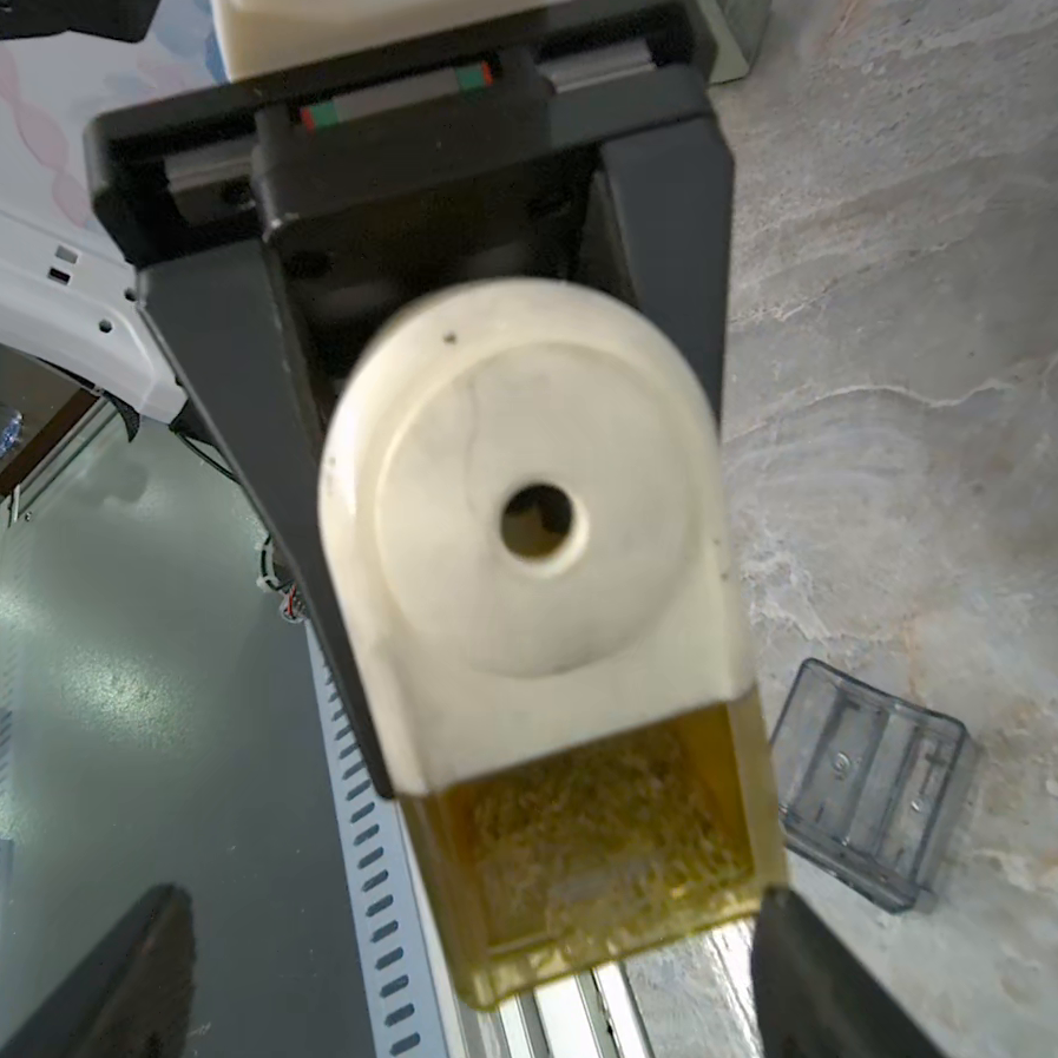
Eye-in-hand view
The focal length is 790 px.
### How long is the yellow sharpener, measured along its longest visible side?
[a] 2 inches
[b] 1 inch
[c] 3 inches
[c] 3 inches

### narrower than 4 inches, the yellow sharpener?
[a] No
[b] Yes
[b] Yes

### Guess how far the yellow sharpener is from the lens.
3 inches

